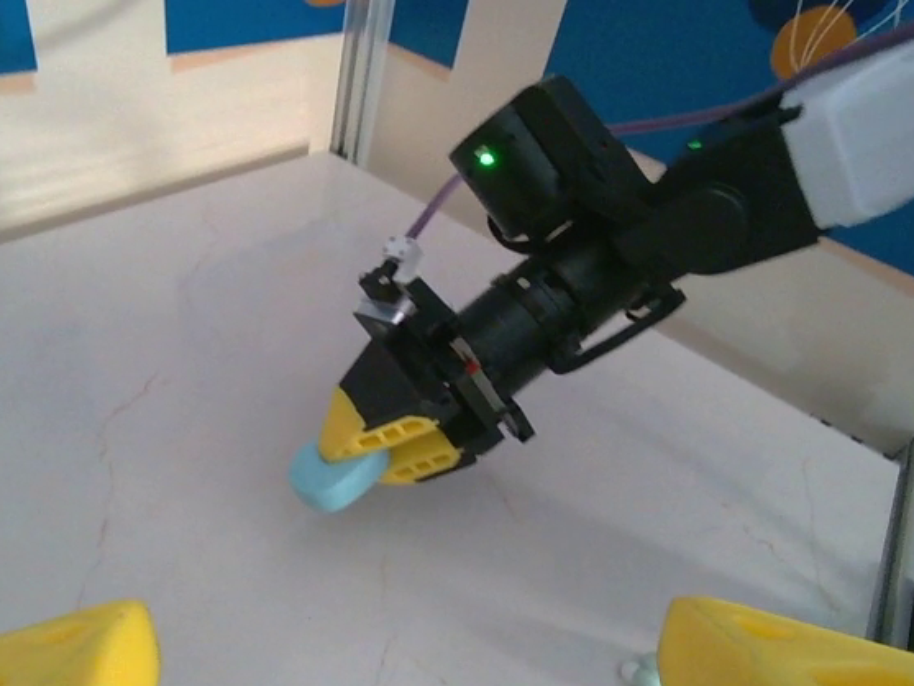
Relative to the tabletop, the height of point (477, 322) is 152 mm.
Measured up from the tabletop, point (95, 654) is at 259 mm.
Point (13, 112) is 98 mm above the tabletop.
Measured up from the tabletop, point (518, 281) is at 168 mm.
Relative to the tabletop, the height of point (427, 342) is 141 mm.
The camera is 340 mm above the tabletop.
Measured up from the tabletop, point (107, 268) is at 0 mm.
